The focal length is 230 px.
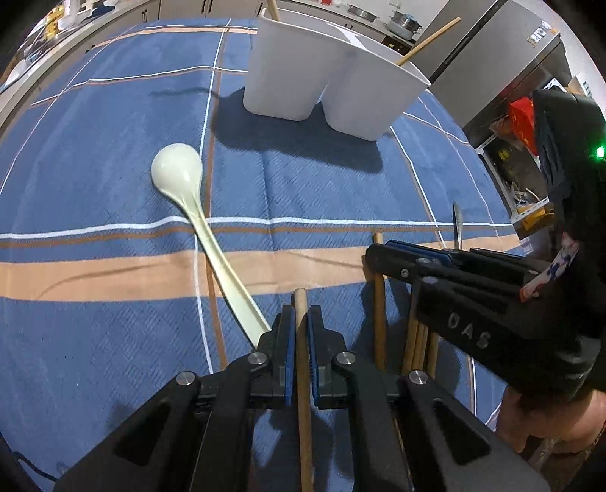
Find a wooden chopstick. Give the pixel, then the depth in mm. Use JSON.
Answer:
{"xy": [303, 363], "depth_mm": 116}

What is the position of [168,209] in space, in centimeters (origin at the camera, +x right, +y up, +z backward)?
(-8.1, 2.6, -12.3)

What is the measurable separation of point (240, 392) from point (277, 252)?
3.53 inches

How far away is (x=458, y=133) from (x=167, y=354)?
0.60 m

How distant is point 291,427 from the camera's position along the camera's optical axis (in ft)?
0.34

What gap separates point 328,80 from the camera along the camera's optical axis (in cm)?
15.3

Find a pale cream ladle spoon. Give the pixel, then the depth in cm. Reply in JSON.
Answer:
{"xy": [178, 170], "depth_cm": 12.7}

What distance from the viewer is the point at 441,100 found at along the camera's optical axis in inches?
44.81

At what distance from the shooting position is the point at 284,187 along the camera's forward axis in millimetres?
158

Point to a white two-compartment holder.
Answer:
(326, 87)

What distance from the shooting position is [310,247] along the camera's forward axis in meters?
0.15

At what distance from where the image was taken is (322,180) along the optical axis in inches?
6.83

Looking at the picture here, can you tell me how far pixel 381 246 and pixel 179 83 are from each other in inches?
9.59

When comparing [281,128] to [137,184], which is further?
[281,128]

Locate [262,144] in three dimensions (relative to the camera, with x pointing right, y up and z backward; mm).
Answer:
(-31, 85, -167)

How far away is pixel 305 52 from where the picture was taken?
4.71 inches

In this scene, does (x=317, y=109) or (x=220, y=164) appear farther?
(x=317, y=109)

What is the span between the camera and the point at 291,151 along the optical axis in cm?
17.4

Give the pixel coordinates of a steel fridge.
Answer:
[504, 57]

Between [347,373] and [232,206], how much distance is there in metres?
0.12
